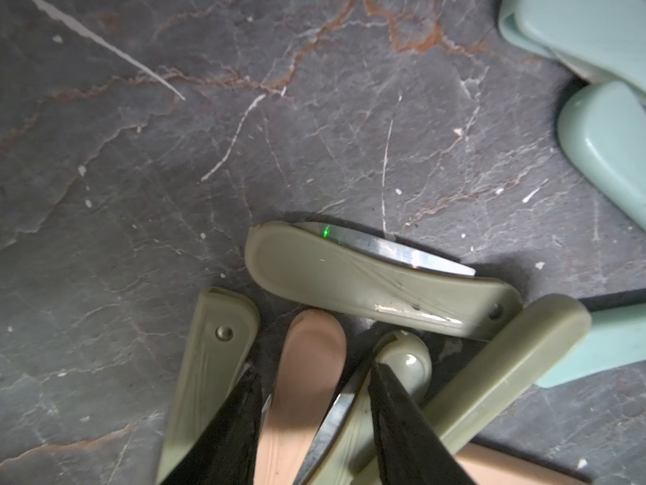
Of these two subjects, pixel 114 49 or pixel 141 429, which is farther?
pixel 141 429

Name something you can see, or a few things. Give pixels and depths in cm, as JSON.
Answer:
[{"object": "salmon pink knife", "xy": [298, 420], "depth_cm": 9.9}, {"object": "olive green knife", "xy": [374, 282], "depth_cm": 9.3}]

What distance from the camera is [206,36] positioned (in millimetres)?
78

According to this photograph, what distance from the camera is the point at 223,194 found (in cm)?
8.9

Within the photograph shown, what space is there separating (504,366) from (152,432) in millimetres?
130

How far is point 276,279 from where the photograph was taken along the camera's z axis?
0.289 feet

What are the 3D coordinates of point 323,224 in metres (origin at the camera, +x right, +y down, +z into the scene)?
(0.000, -0.006, 0.090)

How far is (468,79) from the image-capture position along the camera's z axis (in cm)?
8.8

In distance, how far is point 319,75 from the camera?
83 millimetres

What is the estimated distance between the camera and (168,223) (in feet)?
0.293

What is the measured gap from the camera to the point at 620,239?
106 mm

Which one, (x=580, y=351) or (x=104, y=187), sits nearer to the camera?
(x=104, y=187)

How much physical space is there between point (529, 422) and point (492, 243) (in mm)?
81

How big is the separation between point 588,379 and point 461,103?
4.81 inches

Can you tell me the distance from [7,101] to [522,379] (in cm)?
17.9

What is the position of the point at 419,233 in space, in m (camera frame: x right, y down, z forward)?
(0.034, -0.004, 0.098)

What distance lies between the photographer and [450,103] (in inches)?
3.51
